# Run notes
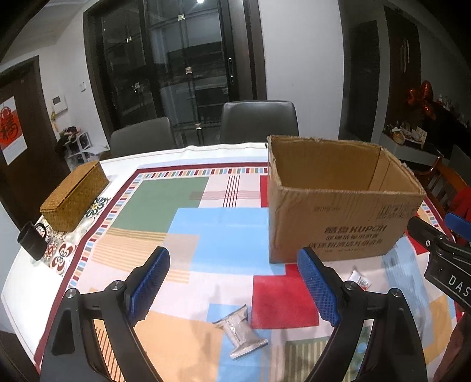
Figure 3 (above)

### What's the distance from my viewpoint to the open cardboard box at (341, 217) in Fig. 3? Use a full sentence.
The camera is separated from the open cardboard box at (341, 217) in Fig. 3 by 0.184 metres.

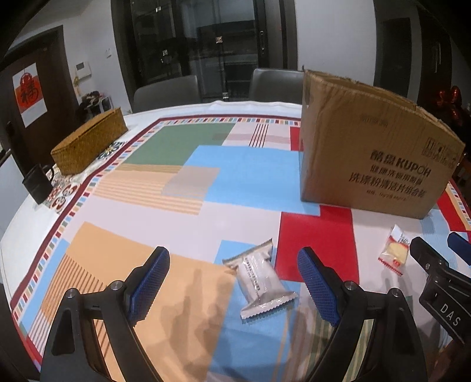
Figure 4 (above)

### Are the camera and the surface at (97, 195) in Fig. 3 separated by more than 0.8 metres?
nope

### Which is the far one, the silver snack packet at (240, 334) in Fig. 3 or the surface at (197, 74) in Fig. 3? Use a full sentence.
Of the silver snack packet at (240, 334) in Fig. 3 and the surface at (197, 74) in Fig. 3, the one farther from the camera is the surface at (197, 74) in Fig. 3.

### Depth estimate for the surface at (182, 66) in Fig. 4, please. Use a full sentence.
The estimated depth of the surface at (182, 66) in Fig. 4 from the camera is 1.180 metres.

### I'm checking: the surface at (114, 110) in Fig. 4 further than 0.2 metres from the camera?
yep

